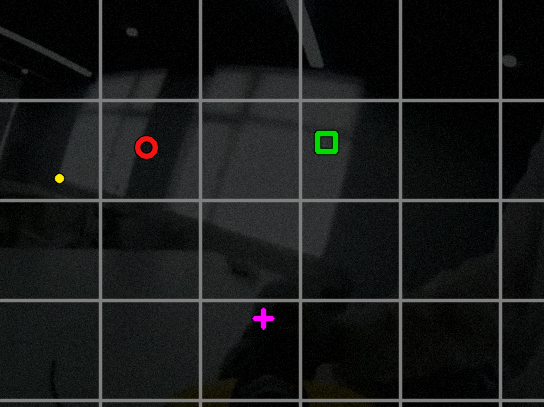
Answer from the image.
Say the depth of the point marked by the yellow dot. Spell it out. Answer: Three hundred fifty-eight centimetres
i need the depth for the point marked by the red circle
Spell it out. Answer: Three hundred twelve centimetres
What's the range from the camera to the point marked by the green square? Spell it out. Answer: Two hundred sixty centimetres
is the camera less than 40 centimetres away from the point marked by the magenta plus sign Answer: Yes
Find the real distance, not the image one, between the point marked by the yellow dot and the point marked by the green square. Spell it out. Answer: Three hundred seventy-eight centimetres
